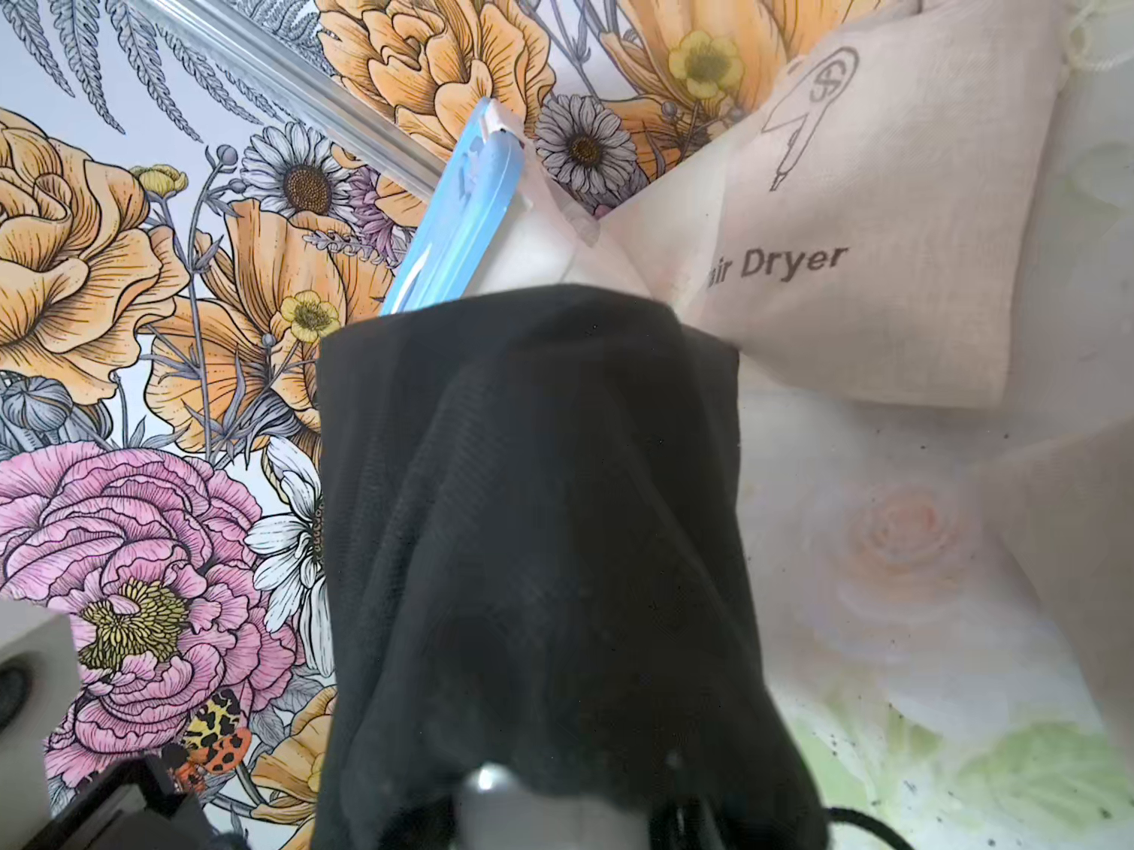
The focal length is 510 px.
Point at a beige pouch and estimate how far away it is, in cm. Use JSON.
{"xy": [872, 258], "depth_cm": 22.1}
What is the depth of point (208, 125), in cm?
55.0
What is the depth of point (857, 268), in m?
0.22
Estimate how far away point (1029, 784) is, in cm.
16.7
